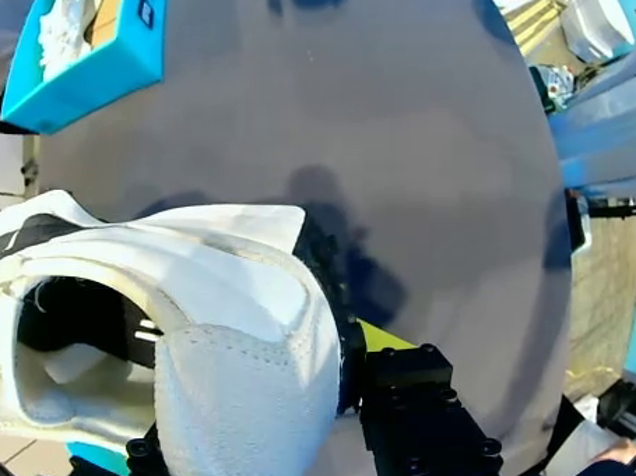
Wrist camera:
**Question:** Tell which is farther away: pixel (540, 50) or pixel (94, 98).
[1] pixel (540, 50) [2] pixel (94, 98)
**Answer:** 1

**Question:** What distance separates pixel (515, 83) from the camera?
[1] 38 centimeters [2] 75 centimeters
**Answer:** 1

**Question:** Give the 3D distance separating pixel (249, 169) and pixel (207, 66).
[1] 19 centimeters [2] 30 centimeters
**Answer:** 1

**Question:** distance from camera to pixel (249, 169)?
[1] 39 centimeters [2] 25 centimeters
**Answer:** 1

**Question:** how far pixel (304, 194) from pixel (94, 98)
[1] 24 centimeters [2] 39 centimeters [3] 64 centimeters [4] 15 centimeters
**Answer:** 2

**Question:** Estimate depth: pixel (207, 66).
[1] 38 centimeters [2] 69 centimeters
**Answer:** 1

**Question:** Estimate the camera's range to pixel (295, 201).
[1] 82 centimeters [2] 39 centimeters
**Answer:** 2

**Question:** Estimate how far from the lens pixel (304, 194) is.
[1] 39 centimeters [2] 20 centimeters
**Answer:** 1

